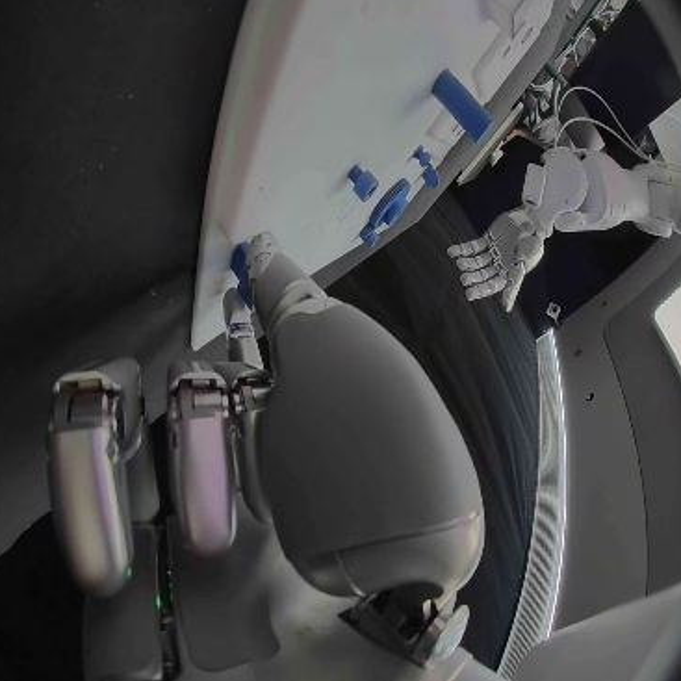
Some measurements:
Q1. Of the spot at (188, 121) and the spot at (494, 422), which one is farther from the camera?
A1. the spot at (494, 422)

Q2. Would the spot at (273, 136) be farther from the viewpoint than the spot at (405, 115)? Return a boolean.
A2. false

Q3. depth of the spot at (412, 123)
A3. 0.146 metres

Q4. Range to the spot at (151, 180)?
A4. 0.066 metres

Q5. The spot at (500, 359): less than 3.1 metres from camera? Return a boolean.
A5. true

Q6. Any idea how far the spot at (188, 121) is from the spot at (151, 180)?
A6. 0.023 metres

